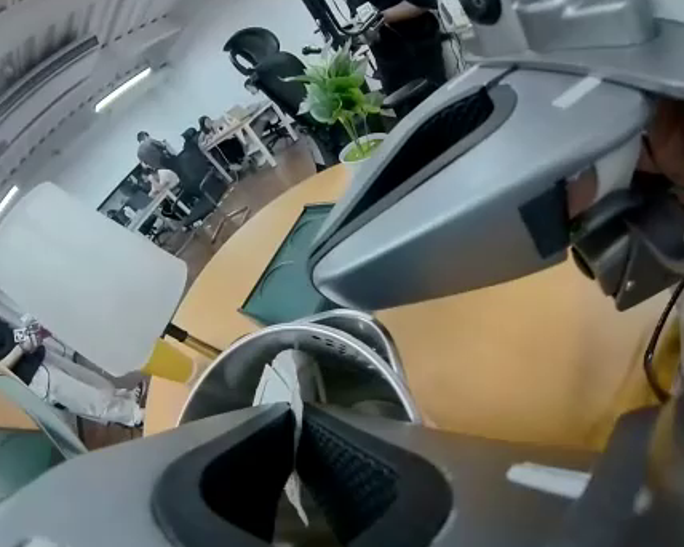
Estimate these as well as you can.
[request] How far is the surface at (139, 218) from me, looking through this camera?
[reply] 2.46 metres
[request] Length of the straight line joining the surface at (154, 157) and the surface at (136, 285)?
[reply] 3.84 metres
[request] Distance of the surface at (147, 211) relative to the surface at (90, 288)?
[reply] 3.38 metres
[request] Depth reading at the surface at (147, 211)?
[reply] 2.47 metres
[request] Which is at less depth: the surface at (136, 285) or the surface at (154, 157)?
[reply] the surface at (136, 285)
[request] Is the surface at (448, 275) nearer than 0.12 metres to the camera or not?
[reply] yes
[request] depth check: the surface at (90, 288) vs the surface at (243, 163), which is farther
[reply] the surface at (243, 163)
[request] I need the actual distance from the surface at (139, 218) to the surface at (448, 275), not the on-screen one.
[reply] 3.65 metres
